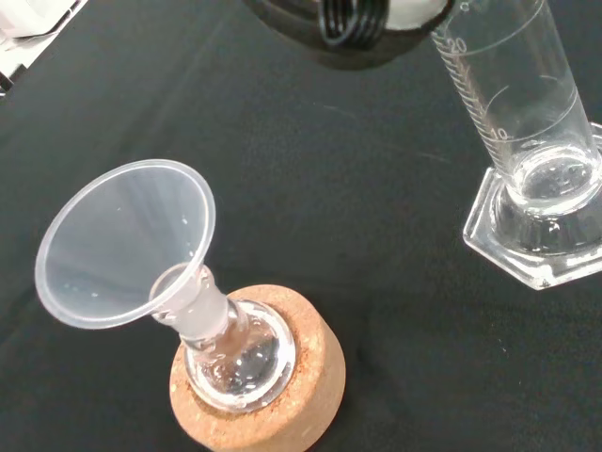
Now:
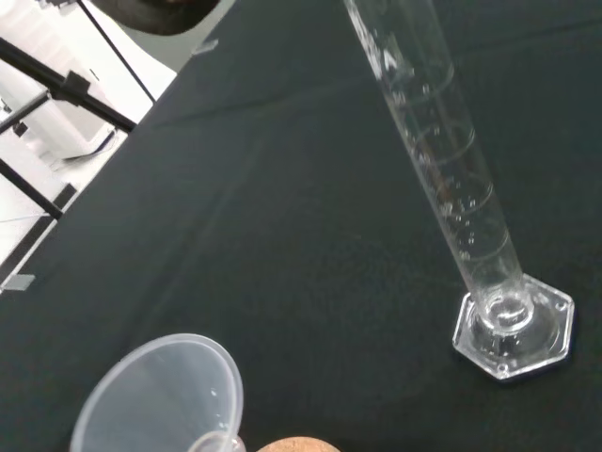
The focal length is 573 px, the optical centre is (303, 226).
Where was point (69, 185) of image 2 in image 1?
[21, 65]
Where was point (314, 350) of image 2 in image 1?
[282, 214]
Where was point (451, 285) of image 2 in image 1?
[422, 155]
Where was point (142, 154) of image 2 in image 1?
[103, 18]
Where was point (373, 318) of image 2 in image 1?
[343, 185]
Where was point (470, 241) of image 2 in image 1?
moved
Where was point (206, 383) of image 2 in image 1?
[178, 211]
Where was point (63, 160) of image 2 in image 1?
[15, 39]
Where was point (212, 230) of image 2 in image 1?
[178, 97]
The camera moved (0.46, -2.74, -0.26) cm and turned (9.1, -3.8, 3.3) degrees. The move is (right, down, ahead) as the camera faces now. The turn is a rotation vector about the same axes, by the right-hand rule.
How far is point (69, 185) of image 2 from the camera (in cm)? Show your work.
Same point in image 1: (21, 65)
Lens distortion: small
With the camera's turn undone = (21, 65) rotated by (-9.1, 3.8, -3.3) degrees = (68, 177)
Disparity in y = 177 - 185 = -8 px, too small to triangulate
Estimated depth ~ 291.2 cm
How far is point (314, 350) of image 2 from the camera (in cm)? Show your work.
Same point in image 1: (282, 214)
Lens distortion: small
With the camera's turn undone = (282, 214) rotated by (-9.1, 3.8, -3.3) degrees = (322, 306)
Disparity in y = 306 - 350 = -44 px
Pixels from centre = 306 - 226 = 80 px
Depth = (focal length * move down - pixels from centre * move ahead) / disparity = (573 * (-2.74) - 80 * (-0.26)) / (-44) = (-1570.02 - (-20.8)) / (-44) = -1549.22 / (-44) = 35.2 cm
